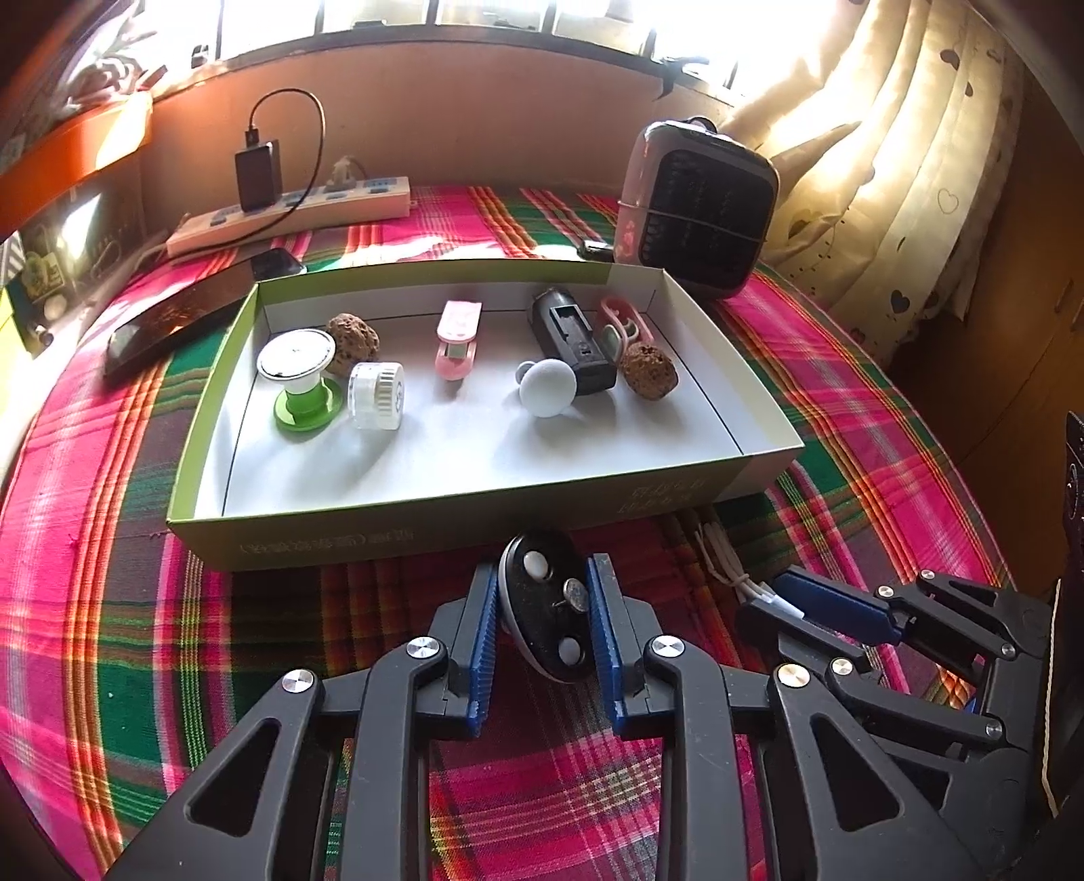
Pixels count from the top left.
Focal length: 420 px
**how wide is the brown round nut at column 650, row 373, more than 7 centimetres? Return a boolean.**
False

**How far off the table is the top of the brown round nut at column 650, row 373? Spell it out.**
Three centimetres

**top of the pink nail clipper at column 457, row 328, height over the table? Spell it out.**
Three centimetres

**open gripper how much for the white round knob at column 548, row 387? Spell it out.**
Three centimetres

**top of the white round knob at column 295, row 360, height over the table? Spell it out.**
Three centimetres

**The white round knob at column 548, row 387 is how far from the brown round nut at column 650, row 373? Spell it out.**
Five centimetres

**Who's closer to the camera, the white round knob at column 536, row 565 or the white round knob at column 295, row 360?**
The white round knob at column 536, row 565

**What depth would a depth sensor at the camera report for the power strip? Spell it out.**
Thirty centimetres

